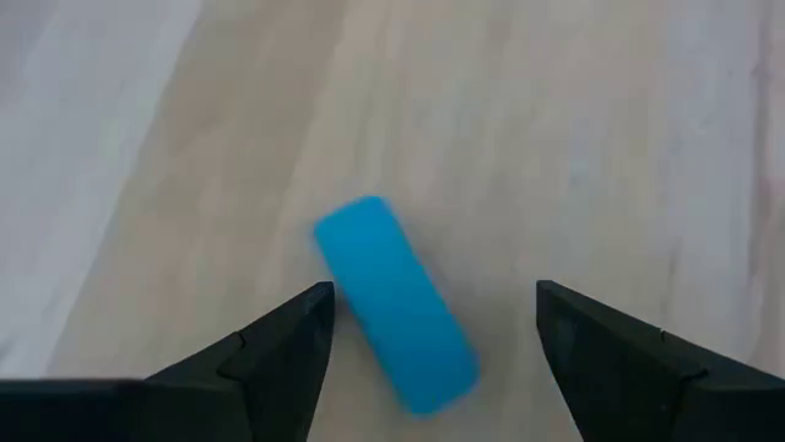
the light-blue eraser, width
[cm] Round it. About 2 cm.
Determine the length of the light-blue eraser. [cm] Round it. About 6 cm.
Give the depth of the light-blue eraser relative to the camera. [cm] Round it. About 10 cm.
